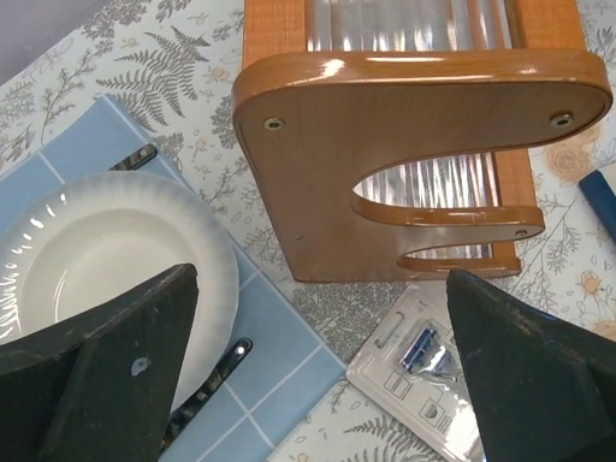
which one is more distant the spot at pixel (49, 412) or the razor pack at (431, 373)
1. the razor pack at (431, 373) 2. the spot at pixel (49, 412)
1.
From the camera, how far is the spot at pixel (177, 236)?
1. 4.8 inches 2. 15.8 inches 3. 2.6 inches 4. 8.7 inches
2.
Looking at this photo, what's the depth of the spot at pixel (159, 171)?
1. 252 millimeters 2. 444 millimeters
2.
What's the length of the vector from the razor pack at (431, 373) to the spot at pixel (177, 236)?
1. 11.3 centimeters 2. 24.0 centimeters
2.
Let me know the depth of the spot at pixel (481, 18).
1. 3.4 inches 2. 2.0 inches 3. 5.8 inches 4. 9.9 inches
3.
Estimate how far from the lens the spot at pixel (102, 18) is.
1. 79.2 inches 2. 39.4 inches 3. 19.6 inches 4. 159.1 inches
3.
